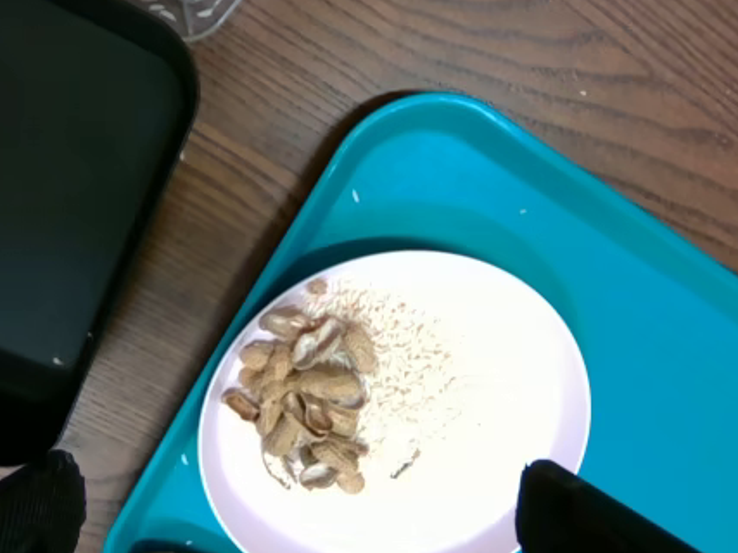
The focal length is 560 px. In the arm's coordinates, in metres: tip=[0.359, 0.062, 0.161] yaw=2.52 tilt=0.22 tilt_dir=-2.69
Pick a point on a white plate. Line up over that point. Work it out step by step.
White plate: at (413, 541)
Where the gripper would land: (263, 269)
Offset right in the image ≈ 0.080 m
Offset up in the image ≈ -0.153 m
Image right, in the arm's axes = (cos(yaw), sin(yaw)) = (cos(2.52), sin(2.52)) = (-0.813, 0.582)
Image up, in the arm's axes = (-sin(yaw), cos(yaw)) = (-0.582, -0.813)
Move = offset right × image right + offset up × image up = 0.080 × (-0.813, 0.582) + (-0.153) × (-0.582, -0.813) = (0.024, 0.171) m
New position = tip + move = (0.359, 0.062) + (0.024, 0.171) = (0.383, 0.233) m
Length of the move = √(0.024² + 0.171²) = 0.173 m
Lined up before the move (within 0.02 m)? 0.173 ≥ 0.02, so no
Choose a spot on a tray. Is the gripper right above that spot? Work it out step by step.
Tray: at (721, 436)
Where the gripper would land: (263, 269)
Offset right in the image ≈ 0.250 m
Offset up in the image ≈ -0.100 m
Image right, in the arm's axes = (cos(yaw), sin(yaw)) = (cos(2.52), sin(2.52)) = (-0.813, 0.582)
Image up, in the arm's axes = (-sin(yaw), cos(yaw)) = (-0.582, -0.813)
Move = offset right × image right + offset up × image up = 0.250 × (-0.813, 0.582) + (-0.100) × (-0.582, -0.813) = (-0.145, 0.227) m
New position = tip + move = (0.359, 0.062) + (-0.145, 0.227) = (0.214, 0.289) m
Length of the move = √((-0.145)² + 0.227²) = 0.269 m
Lined up (within 0.02 m)? 0.269 ≥ 0.02, so no
